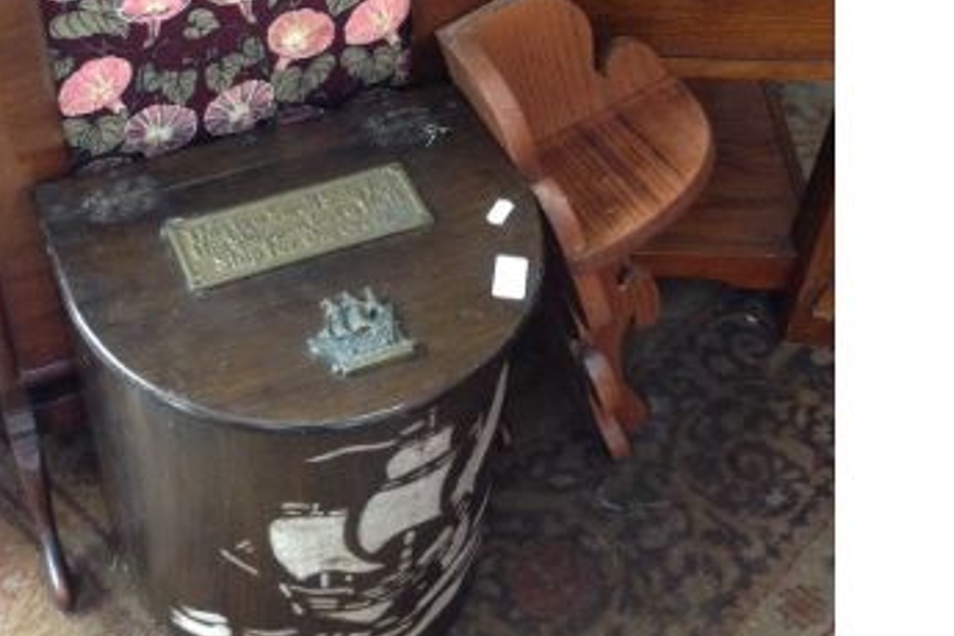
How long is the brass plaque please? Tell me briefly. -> Approximately 0.19 m.
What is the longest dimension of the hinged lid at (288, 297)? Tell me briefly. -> It's about 0.36 m long.
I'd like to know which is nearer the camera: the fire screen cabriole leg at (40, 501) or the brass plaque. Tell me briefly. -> The brass plaque, by the look of it.
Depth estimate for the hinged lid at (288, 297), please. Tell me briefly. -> 1.54 m or so.
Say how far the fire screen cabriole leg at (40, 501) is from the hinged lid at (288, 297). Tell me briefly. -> Just about 0.42 m.
